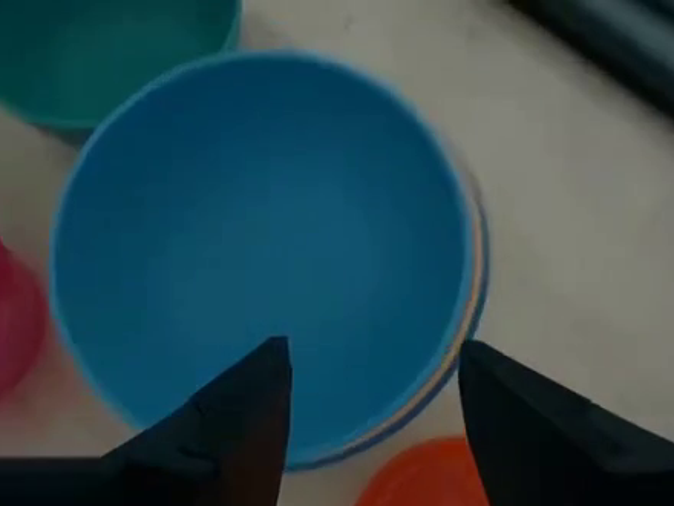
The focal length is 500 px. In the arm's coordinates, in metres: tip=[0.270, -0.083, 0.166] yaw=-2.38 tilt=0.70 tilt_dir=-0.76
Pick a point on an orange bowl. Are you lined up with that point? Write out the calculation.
Orange bowl: pixel (425, 491)
Going straight down, the gripper lands at: (356, 416)
Offset right in the image ≈ 0.035 m
Offset up in the image ≈ -0.039 m
Image right, in the arm's axes = (cos(yaw), sin(yaw)) = (cos(-2.38), sin(-2.38)) = (-0.724, -0.690)
Image up, in the arm's axes = (-sin(yaw), cos(yaw)) = (0.690, -0.724)
Move = offset right · image right + offset up · image up = 0.035 · (-0.724, -0.690) + (-0.039) · (0.690, -0.724) = (-0.052, 0.004) m
Target = tip + move = (0.270, -0.083) + (-0.052, 0.004) = (0.218, -0.079) m
Distance to move = √((-0.052)² + 0.004²) = 0.052 m
Lined up (within 0.02 m)? 0.052 ≥ 0.02, so no
